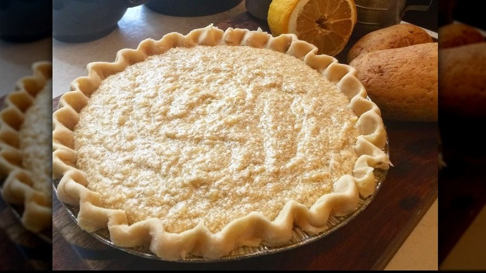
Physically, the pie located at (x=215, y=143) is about 251 millimeters in length.
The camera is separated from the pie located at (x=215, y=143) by 498 millimeters.
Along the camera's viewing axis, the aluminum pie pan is 427 millimeters out.
